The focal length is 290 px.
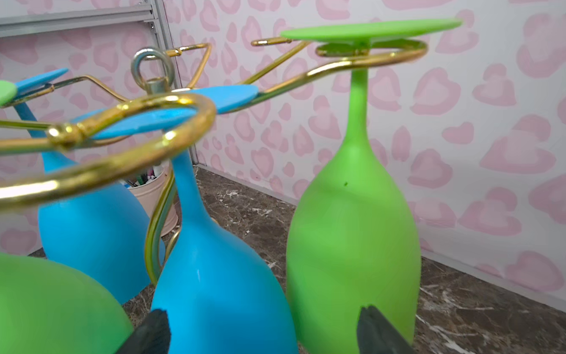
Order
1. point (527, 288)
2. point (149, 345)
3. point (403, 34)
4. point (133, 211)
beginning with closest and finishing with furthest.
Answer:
point (149, 345) → point (403, 34) → point (133, 211) → point (527, 288)

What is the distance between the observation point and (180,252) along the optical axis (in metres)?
0.131

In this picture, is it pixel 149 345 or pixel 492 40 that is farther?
pixel 492 40

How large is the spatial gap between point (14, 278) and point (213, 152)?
2.303ft

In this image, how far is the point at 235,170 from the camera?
0.766 metres

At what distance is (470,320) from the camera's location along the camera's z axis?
0.387m

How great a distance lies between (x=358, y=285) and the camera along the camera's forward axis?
0.473 feet

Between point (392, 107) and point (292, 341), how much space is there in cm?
38.4

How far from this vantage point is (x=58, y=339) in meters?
0.111

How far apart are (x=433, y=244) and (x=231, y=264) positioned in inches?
18.21

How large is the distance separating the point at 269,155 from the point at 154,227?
1.644 feet

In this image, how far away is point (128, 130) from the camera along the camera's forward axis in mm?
70

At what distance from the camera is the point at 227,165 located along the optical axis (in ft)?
2.553

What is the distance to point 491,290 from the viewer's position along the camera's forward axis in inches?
16.62

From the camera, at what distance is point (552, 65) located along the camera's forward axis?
1.087ft

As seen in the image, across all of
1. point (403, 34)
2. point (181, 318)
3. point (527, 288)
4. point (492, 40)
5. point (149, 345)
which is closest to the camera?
point (149, 345)

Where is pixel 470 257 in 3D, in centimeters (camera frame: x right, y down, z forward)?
(29.0, 11.6, 47.5)

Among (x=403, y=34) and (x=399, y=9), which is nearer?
(x=403, y=34)

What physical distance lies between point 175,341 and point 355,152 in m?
0.116

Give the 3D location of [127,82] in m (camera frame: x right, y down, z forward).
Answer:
(-0.393, -0.224, 0.676)

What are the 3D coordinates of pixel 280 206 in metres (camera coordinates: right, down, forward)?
(-0.008, 0.059, 0.615)

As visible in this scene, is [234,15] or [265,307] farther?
[234,15]

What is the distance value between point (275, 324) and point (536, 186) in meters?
0.407
